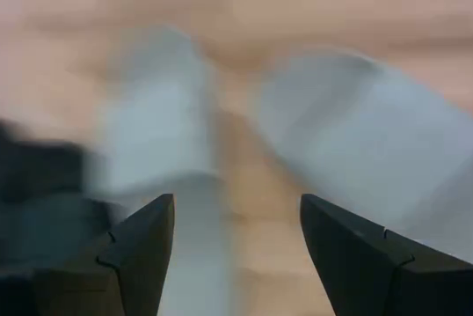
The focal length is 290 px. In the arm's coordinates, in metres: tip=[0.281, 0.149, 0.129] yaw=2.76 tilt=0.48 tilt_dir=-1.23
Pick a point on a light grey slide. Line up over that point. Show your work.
Light grey slide: at (386, 150)
Going straight down, the gripper lands at: (284, 179)
Offset right in the picture: about 0.076 m
Offset up in the picture: about 0.024 m
Picture right, in the arm's axes = (cos(yaw), sin(yaw)) = (cos(2.76), sin(2.76)) = (-0.928, 0.372)
Picture up, in the arm's axes = (-sin(yaw), cos(yaw)) = (-0.372, -0.928)
Move = offset right * picture right + offset up * picture up = 0.076 * (-0.928, 0.372) + 0.024 * (-0.372, -0.928) = (-0.079, 0.006) m
Target = tip + move = (0.281, 0.149) + (-0.079, 0.006) = (0.202, 0.155) m
Distance to move = sqrt((-0.079)^2 + 0.006^2) = 0.079 m
Lined up before moving (within 0.02 m)? 0.079 >= 0.02, so no
